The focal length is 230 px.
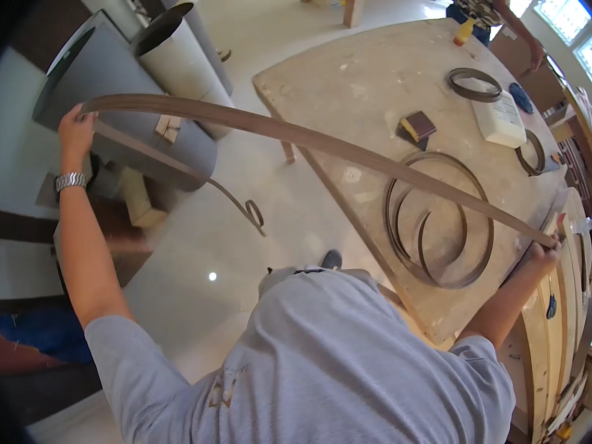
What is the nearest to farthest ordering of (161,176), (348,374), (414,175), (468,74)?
(348,374) < (414,175) < (468,74) < (161,176)

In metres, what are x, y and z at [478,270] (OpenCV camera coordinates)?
(0.535, 0.144, 0.502)

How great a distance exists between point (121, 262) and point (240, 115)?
67.73 inches

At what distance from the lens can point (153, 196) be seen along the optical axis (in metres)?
1.284

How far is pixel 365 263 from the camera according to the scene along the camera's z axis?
4.409 feet

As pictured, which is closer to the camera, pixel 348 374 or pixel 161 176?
pixel 348 374

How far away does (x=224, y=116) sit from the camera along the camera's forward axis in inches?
8.48

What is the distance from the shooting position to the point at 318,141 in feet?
0.809

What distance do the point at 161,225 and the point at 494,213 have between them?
1.624m

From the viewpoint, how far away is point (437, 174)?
57.0 cm

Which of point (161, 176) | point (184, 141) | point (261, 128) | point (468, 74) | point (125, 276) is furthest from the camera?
point (125, 276)

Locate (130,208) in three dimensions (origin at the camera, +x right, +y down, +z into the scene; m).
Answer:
(-1.119, -0.096, 1.243)

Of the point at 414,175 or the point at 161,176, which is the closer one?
the point at 414,175

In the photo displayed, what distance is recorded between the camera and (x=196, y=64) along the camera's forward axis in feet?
2.753

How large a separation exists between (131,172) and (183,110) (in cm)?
137.8

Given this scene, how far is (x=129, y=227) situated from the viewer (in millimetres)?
1272

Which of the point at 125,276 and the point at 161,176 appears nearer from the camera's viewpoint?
the point at 161,176

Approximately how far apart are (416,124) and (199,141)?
1.111 m

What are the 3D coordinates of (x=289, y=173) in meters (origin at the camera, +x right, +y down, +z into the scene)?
(-0.039, -0.301, 1.405)

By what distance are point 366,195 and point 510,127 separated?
641 millimetres

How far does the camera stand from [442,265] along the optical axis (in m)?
0.533

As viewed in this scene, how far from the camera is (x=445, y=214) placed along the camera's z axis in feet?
1.780

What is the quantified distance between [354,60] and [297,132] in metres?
0.649
